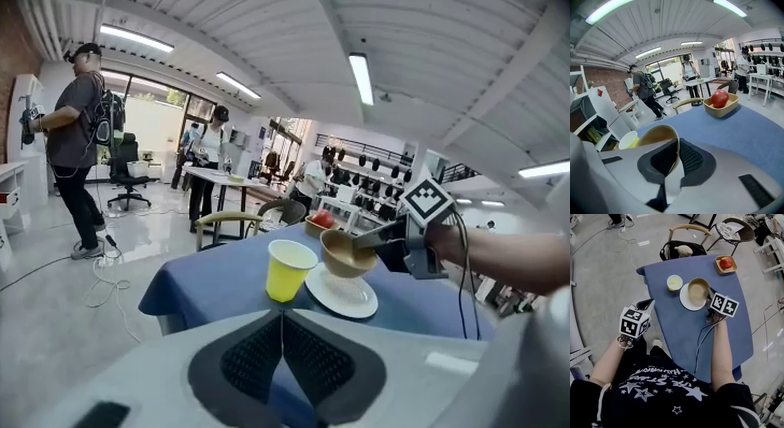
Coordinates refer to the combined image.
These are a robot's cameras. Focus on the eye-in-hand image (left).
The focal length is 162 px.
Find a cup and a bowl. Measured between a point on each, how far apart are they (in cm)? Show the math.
Cup: at (289, 268), depth ≈ 20.8 cm
Bowl: at (348, 253), depth ≈ 31.7 cm
Gap in the image plane ≈ 12.5 cm
Depth gap = 31.7 - 20.8 = 10.9 cm
Straight-line distance = √(gap in the image plane² + depth gap²) = √(12.5² + 10.9²) = 16.6 cm
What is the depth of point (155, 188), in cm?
298.4
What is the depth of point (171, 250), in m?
1.474
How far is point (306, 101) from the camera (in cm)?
350.9
